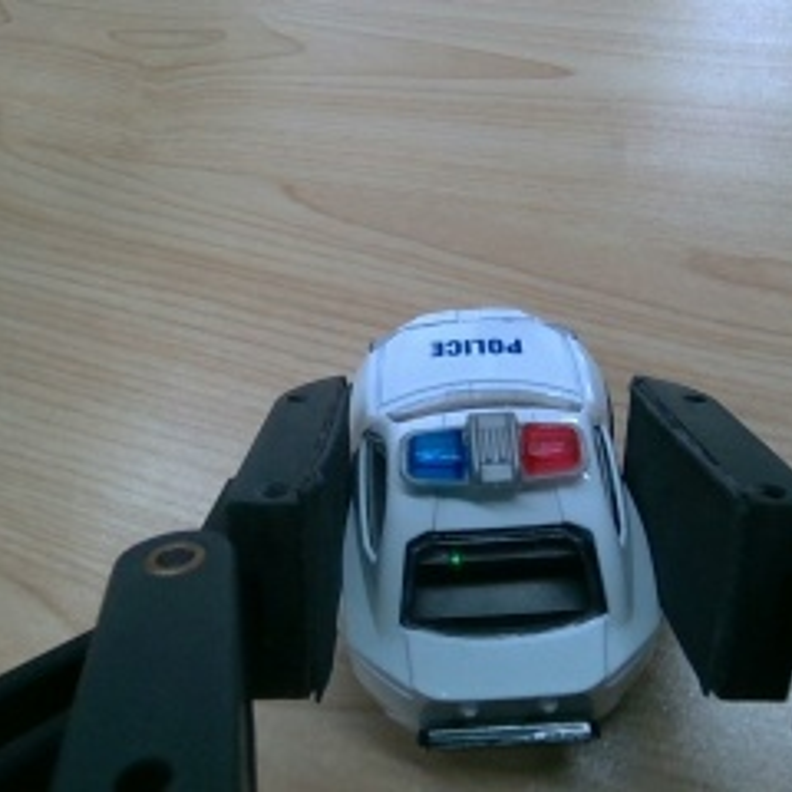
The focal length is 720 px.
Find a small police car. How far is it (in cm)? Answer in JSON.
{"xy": [499, 592], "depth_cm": 8.1}
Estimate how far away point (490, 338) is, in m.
0.094
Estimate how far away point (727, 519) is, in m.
0.069
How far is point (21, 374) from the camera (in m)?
0.148
